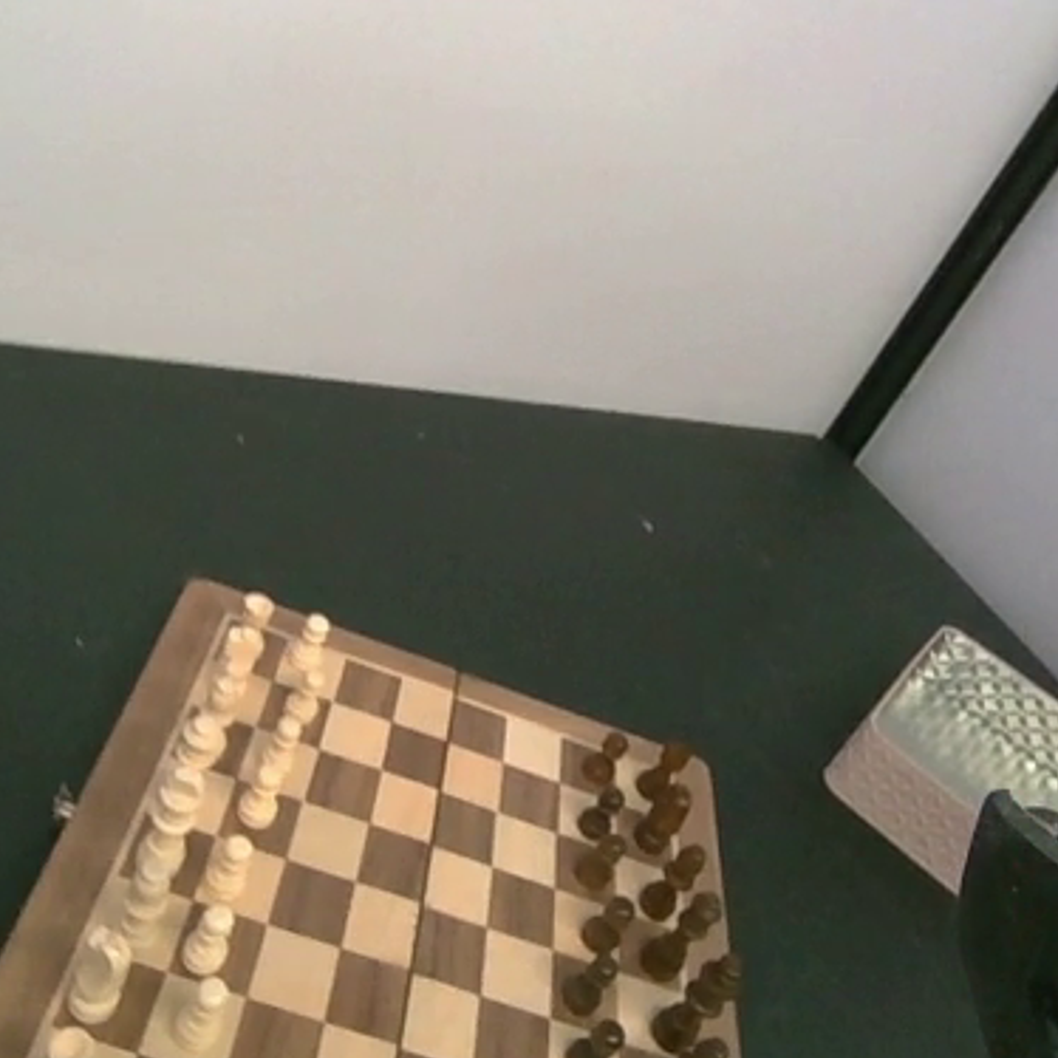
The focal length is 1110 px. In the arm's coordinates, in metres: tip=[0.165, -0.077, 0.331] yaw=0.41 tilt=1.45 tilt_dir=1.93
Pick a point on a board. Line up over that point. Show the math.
Board: at (411, 909)
Spot straight below the gripper: below the image
Error right in the image ≈ 0.093 m
Error up in the image ≈ 0.218 m
Image right, in the arm's axes = (cos(yaw), sin(yaw)) = (cos(0.41), sin(0.41)) = (0.917, 0.399)
Image up, in the arm's axes = (-sin(yaw), cos(yaw)) = (-0.399, 0.917)
Move = error right × image right + error up × image up = 0.093 × (0.917, 0.399) + 0.218 × (-0.399, 0.917) = (-0.002, 0.237) m
Goal = tip + move = (0.165, -0.077) + (-0.002, 0.237) = (0.163, 0.160) m
Length of the move = √((-0.002)² + 0.237²) = 0.237 m
Lined up to begin with (within 0.02 m)? 0.237 ≥ 0.02, so no
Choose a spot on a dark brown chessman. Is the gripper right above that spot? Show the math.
Dark brown chessman: at (589, 1053)
Spot straight below the gripper: below the image
Error right in the image ≈ 0.164 m
Error up in the image ≈ 0.170 m
Image right, in the arm's axes = (cos(yaw), sin(yaw)) = (cos(0.41), sin(0.41)) = (0.917, 0.399)
Image up, in the arm's axes = (-sin(yaw), cos(yaw)) = (-0.399, 0.917)
Move = error right × image right + error up × image up = 0.164 × (0.917, 0.399) + 0.170 × (-0.399, 0.917) = (0.083, 0.221) m
Goal = tip + move = (0.165, -0.077) + (0.083, 0.221) = (0.248, 0.144) m
Length of the move = √(0.083² + 0.221²) = 0.236 m
Lined up (within 0.02 m)? 0.236 ≥ 0.02, so no
